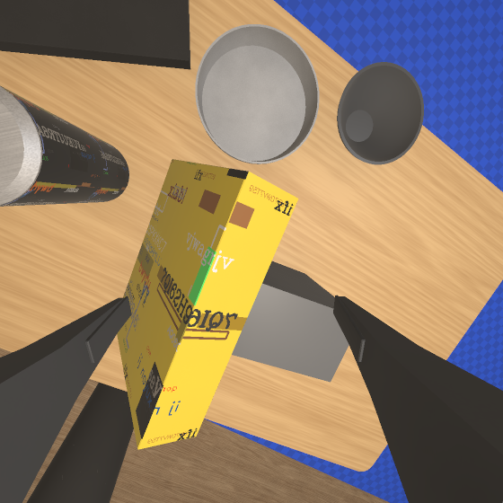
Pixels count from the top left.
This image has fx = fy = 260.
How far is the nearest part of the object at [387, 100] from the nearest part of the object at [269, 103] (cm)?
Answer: about 1.6 cm
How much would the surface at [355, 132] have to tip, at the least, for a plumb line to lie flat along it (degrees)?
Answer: about 90 degrees
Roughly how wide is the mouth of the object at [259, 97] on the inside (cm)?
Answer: about 10.3 cm
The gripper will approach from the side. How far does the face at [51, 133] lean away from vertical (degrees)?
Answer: about 0 degrees
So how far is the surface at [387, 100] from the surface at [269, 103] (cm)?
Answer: about 11.3 cm
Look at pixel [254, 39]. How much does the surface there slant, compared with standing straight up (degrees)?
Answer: about 12 degrees
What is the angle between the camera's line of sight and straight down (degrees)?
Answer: about 15 degrees
